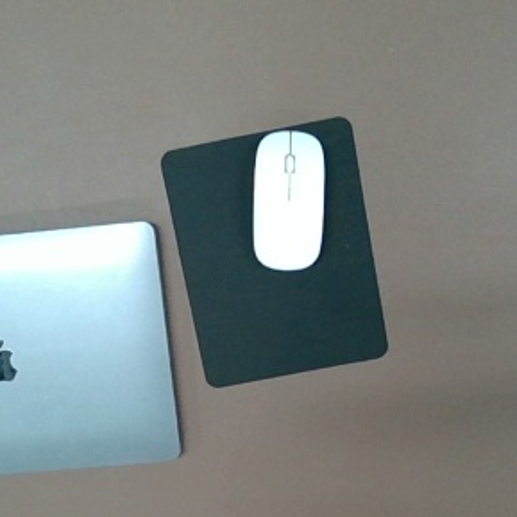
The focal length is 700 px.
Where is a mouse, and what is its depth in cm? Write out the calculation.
Pixel: (288, 203)
Opposite edges: (288, 131), (288, 271)
Apparent size = 271 - 131 = 140 px
Real size ≈ 11.4 cm
Distance from the camera = focal length × real size / apparent size = 700 × 11.4 / 140 = 57.0 cm
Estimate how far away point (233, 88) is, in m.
0.58
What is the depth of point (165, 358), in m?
0.61
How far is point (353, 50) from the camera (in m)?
0.57
